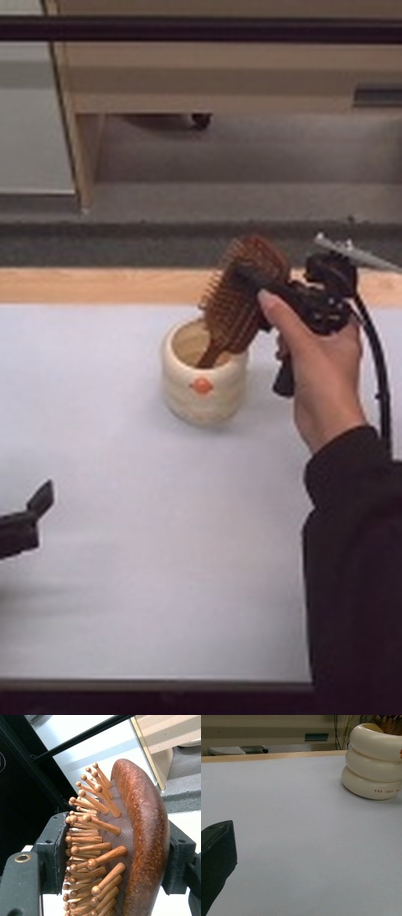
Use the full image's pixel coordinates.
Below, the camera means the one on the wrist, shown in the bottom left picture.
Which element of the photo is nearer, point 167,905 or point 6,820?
point 167,905

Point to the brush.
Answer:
(136,841)

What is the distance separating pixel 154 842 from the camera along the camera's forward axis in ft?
0.204

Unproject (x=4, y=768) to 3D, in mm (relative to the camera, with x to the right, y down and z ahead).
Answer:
(-717, -354, 1317)

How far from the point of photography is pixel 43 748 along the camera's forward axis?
1.276 m

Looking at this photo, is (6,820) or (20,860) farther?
(6,820)

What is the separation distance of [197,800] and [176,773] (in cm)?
41.1

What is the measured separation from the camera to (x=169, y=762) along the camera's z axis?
163.9cm

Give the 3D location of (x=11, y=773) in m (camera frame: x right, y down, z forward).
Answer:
(-0.679, -0.322, 1.345)

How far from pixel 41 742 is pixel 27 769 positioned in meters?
0.234

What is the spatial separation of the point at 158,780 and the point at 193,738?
1.205ft

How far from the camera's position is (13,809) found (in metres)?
1.355

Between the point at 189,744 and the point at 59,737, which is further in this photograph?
the point at 189,744

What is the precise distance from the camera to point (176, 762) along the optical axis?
1.655 m

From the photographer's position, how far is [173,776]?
1529 mm

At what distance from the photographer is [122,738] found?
125.0cm

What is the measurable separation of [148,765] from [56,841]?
1.364 metres

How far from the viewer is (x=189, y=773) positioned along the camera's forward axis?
144.2 cm
